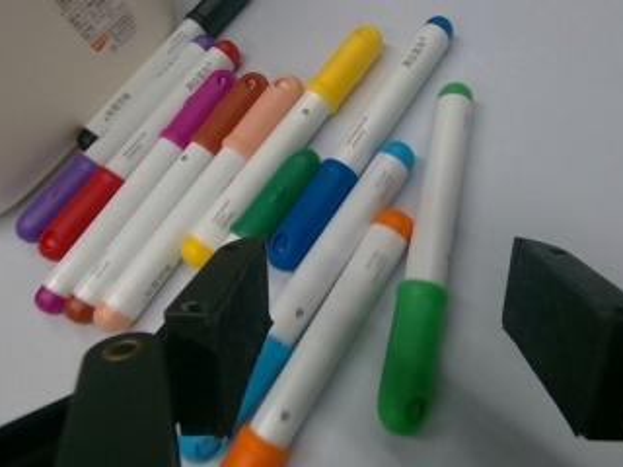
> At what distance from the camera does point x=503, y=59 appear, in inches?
7.1 in.
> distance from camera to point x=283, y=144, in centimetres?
18.0 cm.
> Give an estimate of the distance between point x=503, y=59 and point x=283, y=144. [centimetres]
10.5 cm.
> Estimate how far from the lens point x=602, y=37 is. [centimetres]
17.2 cm.
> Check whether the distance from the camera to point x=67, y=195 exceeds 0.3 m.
No.
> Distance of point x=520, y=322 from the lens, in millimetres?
92 mm.
